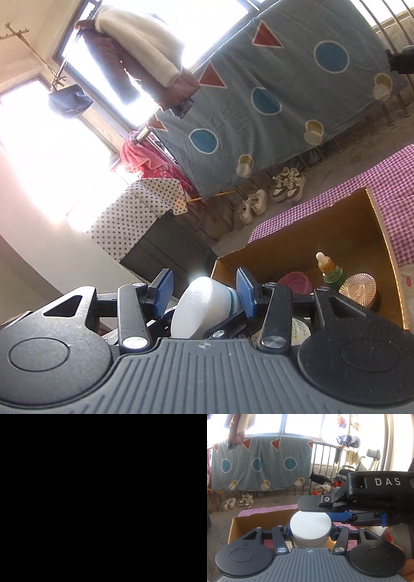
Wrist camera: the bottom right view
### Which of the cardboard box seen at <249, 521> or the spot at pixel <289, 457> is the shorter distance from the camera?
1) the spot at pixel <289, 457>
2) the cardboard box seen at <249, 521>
2

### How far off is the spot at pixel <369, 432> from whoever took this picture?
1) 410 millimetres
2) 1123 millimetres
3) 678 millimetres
2

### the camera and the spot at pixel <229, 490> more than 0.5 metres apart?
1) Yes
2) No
1

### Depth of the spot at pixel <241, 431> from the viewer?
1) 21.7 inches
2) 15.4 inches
1

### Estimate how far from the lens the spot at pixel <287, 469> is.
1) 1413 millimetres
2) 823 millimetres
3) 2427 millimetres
1

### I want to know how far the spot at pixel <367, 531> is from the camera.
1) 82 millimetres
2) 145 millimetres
1

